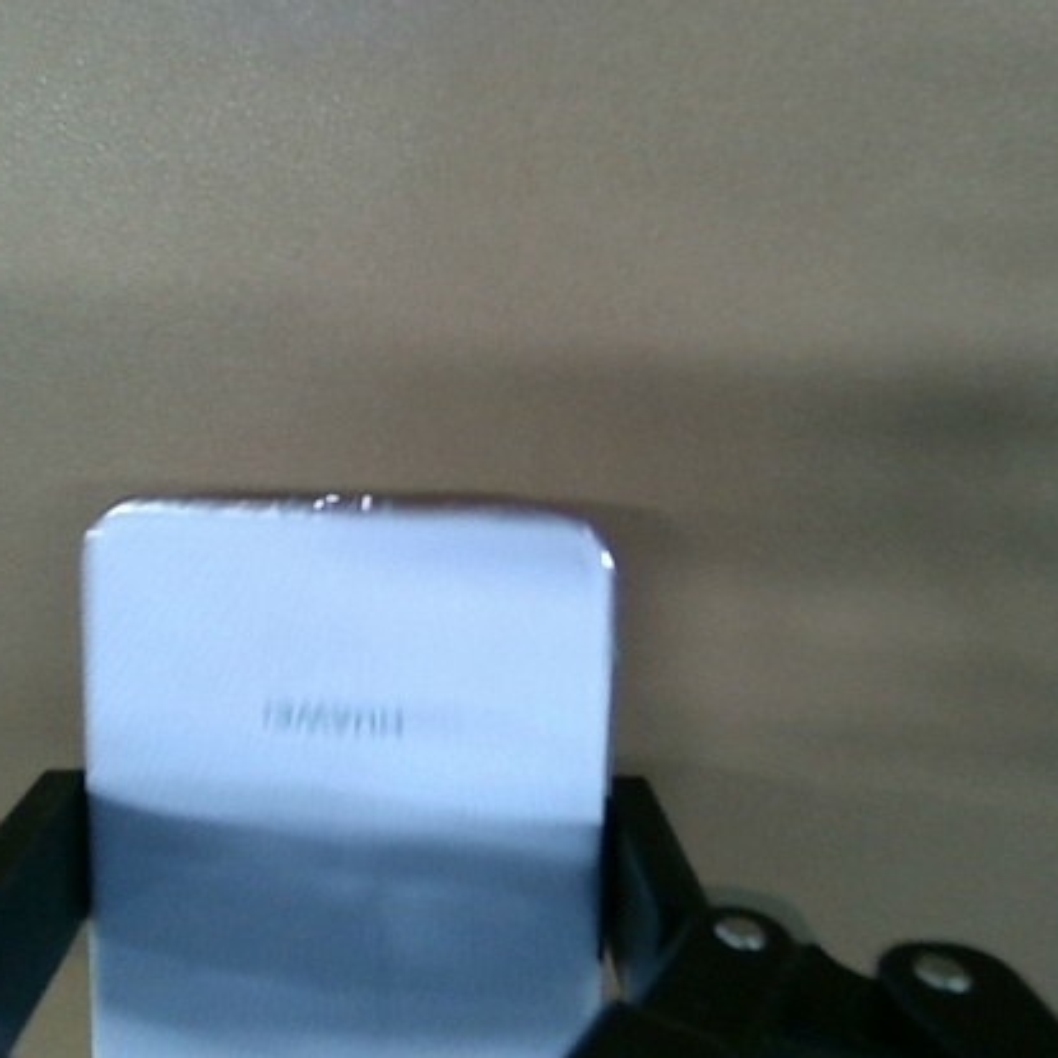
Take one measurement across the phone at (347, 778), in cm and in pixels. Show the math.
Physical size ≈ 7.1 cm
Edge pixels: (87, 778), (608, 778)
Size in pixels = 608 − 87 = 521 px
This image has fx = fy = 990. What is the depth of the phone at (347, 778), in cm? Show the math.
Distance = focal length × physical size / size in pixels = 990 × 7.1 / 521 = 13.5 cm
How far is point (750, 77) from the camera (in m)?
0.14
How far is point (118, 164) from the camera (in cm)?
15.0
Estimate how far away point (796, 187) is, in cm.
13.8
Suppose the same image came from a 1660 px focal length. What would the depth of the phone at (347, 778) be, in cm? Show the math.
Distance = focal length × physical size / size in pixels = 1660 × 7.1 / 521 = 22.6 cm
